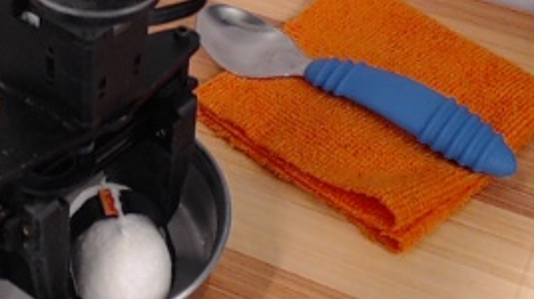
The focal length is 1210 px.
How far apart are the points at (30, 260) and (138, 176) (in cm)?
6.7
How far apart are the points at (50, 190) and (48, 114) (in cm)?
2.4
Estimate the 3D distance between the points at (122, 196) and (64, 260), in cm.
6.1
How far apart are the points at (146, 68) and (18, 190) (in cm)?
5.5
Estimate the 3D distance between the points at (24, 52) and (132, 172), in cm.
7.7
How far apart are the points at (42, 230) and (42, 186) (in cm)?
1.3
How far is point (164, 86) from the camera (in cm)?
40.2
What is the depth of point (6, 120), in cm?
36.7
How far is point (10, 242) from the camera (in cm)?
37.3
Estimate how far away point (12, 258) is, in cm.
39.4
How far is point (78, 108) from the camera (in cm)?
36.3
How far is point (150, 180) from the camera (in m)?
0.420
